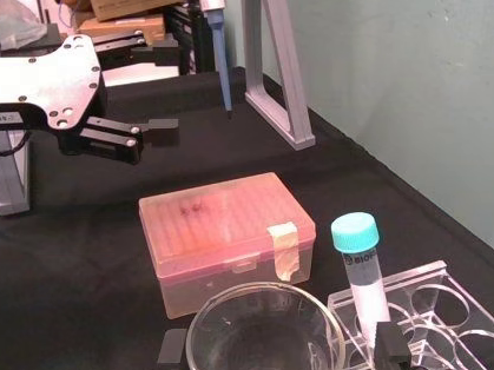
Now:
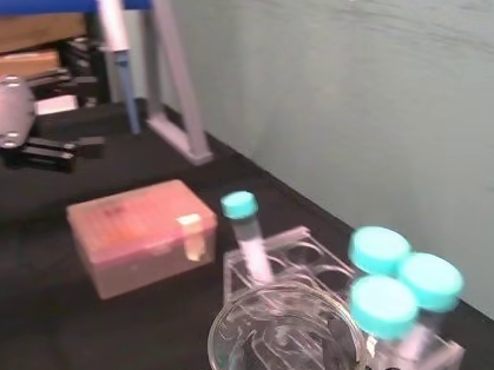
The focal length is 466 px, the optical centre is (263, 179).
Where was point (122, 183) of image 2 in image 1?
[209, 167]
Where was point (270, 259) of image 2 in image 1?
[390, 308]
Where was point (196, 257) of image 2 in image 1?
[287, 275]
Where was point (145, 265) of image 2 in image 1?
[224, 282]
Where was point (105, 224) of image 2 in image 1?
[180, 226]
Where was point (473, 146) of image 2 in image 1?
out of view
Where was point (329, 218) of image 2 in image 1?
[464, 234]
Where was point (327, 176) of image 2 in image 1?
[449, 167]
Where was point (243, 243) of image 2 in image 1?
[357, 286]
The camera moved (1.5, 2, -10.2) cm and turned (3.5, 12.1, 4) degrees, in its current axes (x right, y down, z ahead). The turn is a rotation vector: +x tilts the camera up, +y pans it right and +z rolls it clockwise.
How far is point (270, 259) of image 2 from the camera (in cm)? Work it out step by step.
In image 1: (390, 308)
Lens distortion: small
Corrected for the turn = (390, 308) rotated by (-3.5, -12.1, -4) degrees = (299, 328)
Disparity in y = 328 − 259 = 69 px
Pixels from centre = 328 − 179 = 149 px
Depth = (focal length × move down − pixels from centre × move ahead) / disparity = (466 × 2 − 149 × (-10.2)) / 69 = (932 − (-1519.8)) / 69 = 2451.8 / 69 = 35.5 cm
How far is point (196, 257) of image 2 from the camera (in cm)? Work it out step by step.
In image 1: (287, 275)
Lens distortion: small
Corrected for the turn = (287, 275) rotated by (-3.5, -12.1, -4) degrees = (195, 308)
Disparity in y = 308 − 257 = 51 px
Pixels from centre = 308 − 179 = 129 px
Depth = (focal length × move down − pixels from centre × move ahead) / disparity = (466 × 2 − 129 × (-10.2)) / 51 = (932 − (-1315.8)) / 51 = 2247.8 / 51 = 44.1 cm
